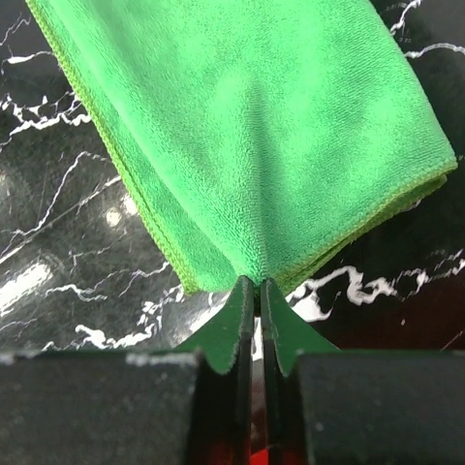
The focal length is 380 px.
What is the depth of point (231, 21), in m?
0.194
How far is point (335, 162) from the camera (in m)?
0.178
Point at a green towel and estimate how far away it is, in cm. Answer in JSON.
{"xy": [269, 128], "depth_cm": 18.3}
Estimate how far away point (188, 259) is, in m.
0.199
